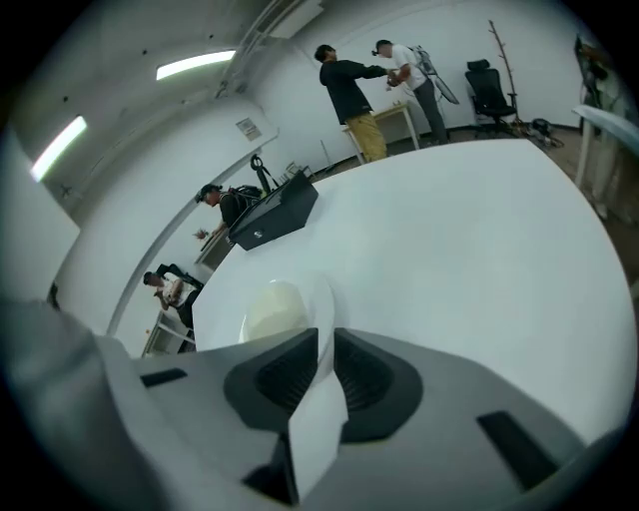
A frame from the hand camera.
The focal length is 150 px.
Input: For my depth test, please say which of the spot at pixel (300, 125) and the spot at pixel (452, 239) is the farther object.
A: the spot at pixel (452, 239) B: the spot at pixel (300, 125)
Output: B
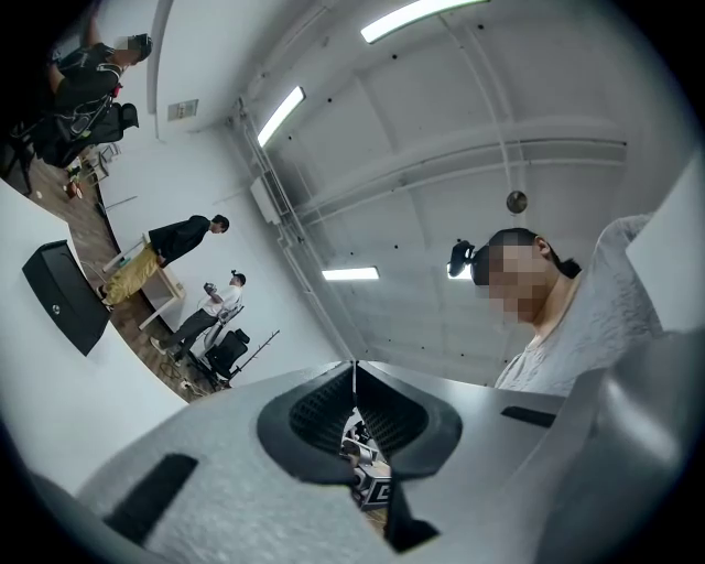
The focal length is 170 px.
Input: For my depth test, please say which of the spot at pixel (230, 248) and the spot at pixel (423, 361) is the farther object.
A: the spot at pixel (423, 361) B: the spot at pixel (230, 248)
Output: A
